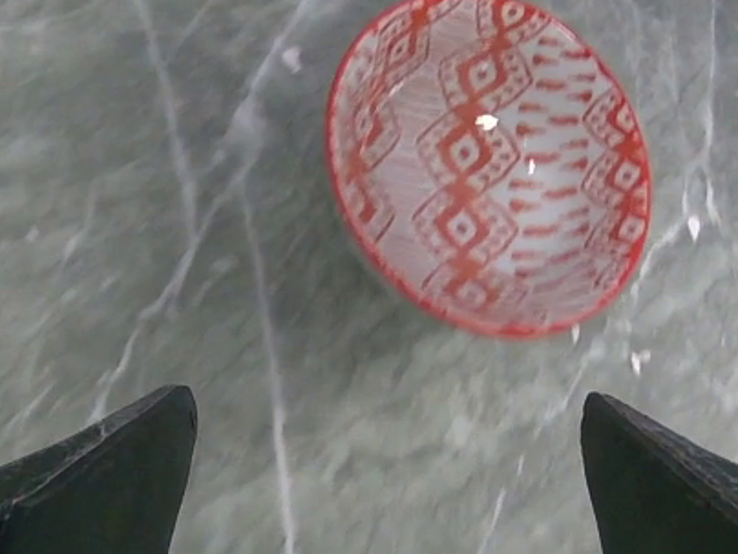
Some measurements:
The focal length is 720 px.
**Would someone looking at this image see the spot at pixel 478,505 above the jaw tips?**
no

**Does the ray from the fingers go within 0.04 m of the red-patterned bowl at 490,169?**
no

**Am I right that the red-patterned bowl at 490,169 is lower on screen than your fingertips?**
no

